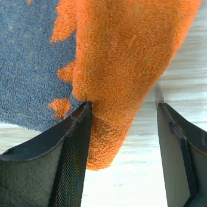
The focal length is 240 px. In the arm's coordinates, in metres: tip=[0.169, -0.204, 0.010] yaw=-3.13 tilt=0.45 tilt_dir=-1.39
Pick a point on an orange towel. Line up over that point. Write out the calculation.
Orange towel: at (132, 43)
Going straight down, the gripper lands at: (127, 108)
Gap right in the picture ~ 0.004 m
Gap up in the picture ~ 0.046 m
Picture right, in the arm's axes = (cos(yaw), sin(yaw)) = (cos(-3.13), sin(-3.13)) = (-1.000, -0.012)
Picture up, in the arm's axes = (-sin(yaw), cos(yaw)) = (0.012, -1.000)
Move = gap right * picture right + gap up * picture up = 0.004 * (-1.000, -0.012) + 0.046 * (0.012, -1.000) = (-0.003, -0.046) m
Target = tip + move = (0.169, -0.204) + (-0.003, -0.046) = (0.166, -0.250) m
Distance to move = sqrt((-0.003)**2 + (-0.046)**2) = 0.046 m
Already lined up (within 0.02 m)? 0.046 >= 0.02, so no
